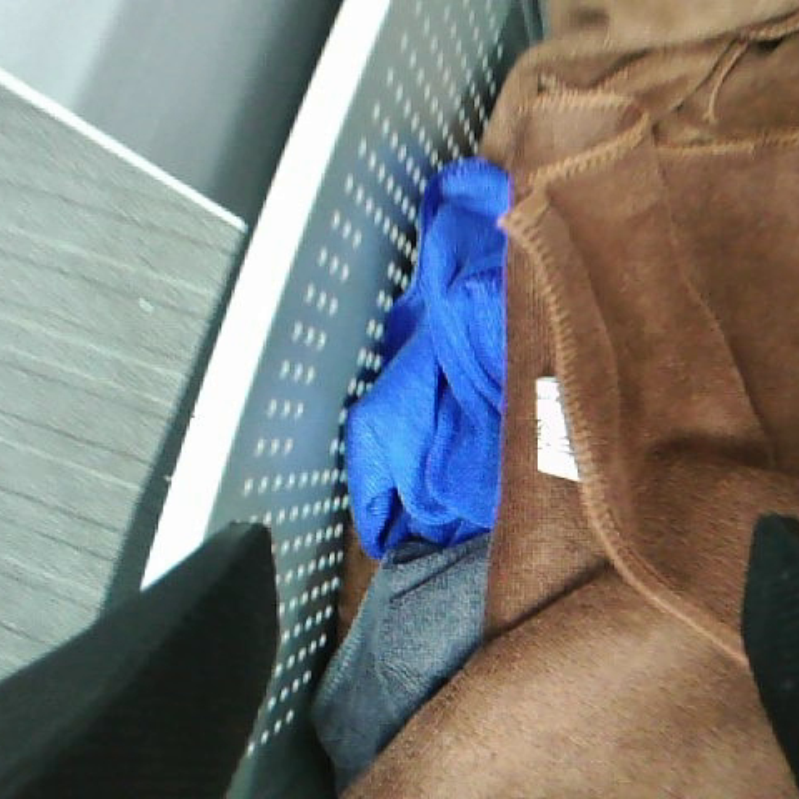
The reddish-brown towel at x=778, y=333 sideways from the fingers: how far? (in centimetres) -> Around 9 centimetres to the right.
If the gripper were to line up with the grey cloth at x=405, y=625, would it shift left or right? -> Pretty sure it's left.
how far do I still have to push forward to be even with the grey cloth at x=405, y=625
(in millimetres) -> Still 109 millimetres.
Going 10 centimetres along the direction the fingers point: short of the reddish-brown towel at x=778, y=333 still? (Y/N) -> Y
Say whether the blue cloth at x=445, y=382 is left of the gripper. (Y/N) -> Y
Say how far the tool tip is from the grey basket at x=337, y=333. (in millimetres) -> Roughly 133 millimetres.
